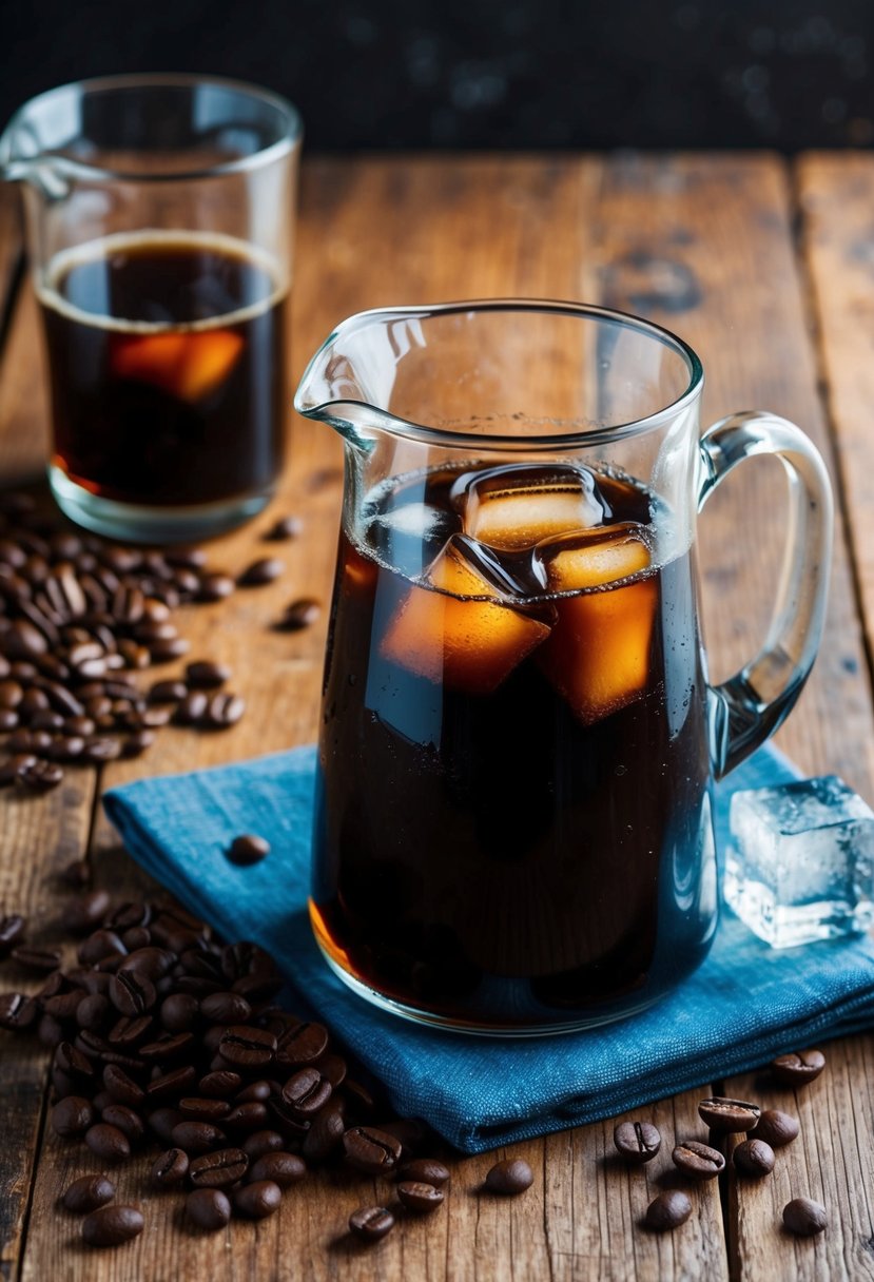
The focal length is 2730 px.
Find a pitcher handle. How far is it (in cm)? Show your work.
Pixel: (796, 585)
Edge pixels: (732, 770), (783, 419)
Span in pixels = √((783 − 732)² + (770 − 419)²) = 355 px
Actual span ≈ 7.8 cm
Distance from the camera = focal length × actual span / span in pixels = 2730 × 7.8 / 355 = 60.0 cm
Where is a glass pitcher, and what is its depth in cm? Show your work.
Pixel: (530, 659)
Edge pixels: (516, 1033), (551, 306)
Span in pixels = √((551 − 516)² + (1033 − 306)²) = 728 px
Actual span ≈ 15.0 cm
Distance from the camera = focal length × actual span / span in pixels = 2730 × 15.0 / 728 = 56.2 cm
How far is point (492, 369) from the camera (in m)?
0.603
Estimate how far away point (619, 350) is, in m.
0.580
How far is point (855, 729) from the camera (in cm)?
71.0
